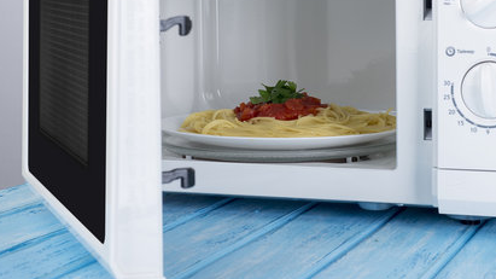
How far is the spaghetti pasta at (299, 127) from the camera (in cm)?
110.4
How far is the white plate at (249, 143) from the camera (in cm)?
100.8
